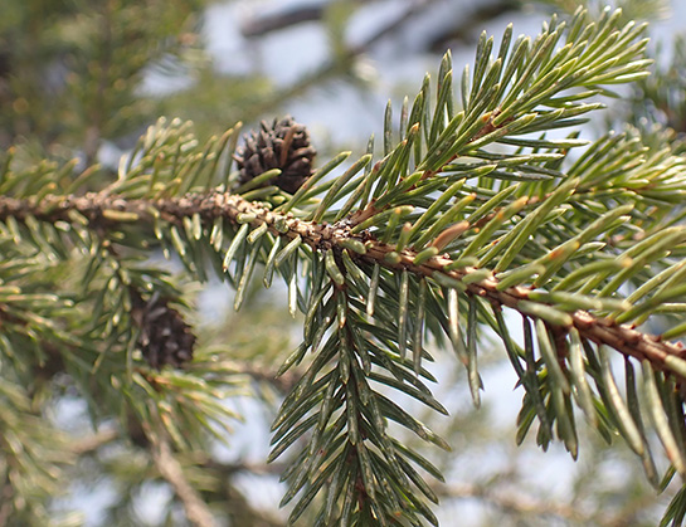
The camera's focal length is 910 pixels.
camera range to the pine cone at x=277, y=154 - 20.0 cm
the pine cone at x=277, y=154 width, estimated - 1.8 cm
